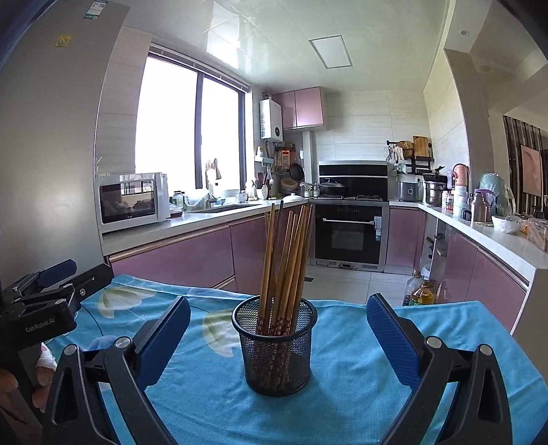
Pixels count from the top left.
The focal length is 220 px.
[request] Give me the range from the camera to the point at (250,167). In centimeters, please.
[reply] About 238.3 cm.
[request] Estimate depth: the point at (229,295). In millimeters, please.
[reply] The point at (229,295) sits about 407 mm away.
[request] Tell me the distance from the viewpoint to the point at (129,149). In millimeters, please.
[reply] Approximately 1083 mm.
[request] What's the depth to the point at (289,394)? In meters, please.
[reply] It's 0.182 m away.
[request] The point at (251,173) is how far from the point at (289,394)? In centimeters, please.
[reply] Estimated: 234.7 cm.
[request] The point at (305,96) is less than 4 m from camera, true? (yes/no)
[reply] Yes.
